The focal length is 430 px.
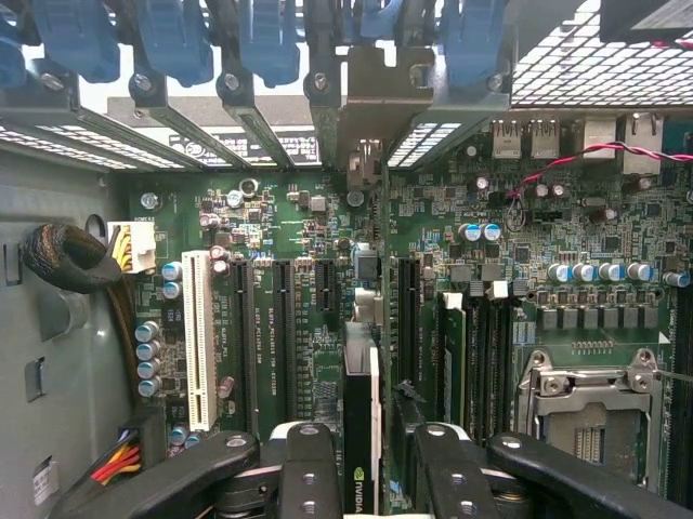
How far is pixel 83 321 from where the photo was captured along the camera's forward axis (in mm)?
179

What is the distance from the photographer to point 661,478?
223 mm

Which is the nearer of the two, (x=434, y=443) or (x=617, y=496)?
(x=617, y=496)

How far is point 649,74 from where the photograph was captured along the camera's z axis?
136 mm

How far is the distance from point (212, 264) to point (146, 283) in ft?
0.116

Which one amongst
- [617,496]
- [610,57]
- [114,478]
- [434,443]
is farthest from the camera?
[114,478]

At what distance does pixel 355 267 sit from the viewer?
0.500 ft

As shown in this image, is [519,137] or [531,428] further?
[531,428]

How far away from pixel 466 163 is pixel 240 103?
0.135 m

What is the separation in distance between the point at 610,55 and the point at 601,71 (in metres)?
0.014

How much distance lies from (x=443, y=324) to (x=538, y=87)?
0.112 m

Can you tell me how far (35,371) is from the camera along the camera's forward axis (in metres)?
0.153

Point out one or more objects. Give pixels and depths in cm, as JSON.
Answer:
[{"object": "gpu", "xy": [362, 423], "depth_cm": 13.8}, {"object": "motherboard", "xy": [325, 323], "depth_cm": 21.4}]

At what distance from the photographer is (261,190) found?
20.8 cm

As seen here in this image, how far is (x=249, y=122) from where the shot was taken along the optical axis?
0.381ft

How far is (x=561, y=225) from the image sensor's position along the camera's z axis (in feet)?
0.694

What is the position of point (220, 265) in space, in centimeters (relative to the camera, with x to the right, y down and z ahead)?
(-5.9, 0.0, 20.1)

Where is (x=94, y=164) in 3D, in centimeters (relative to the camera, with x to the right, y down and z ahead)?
(-10.5, -4.2, 17.7)
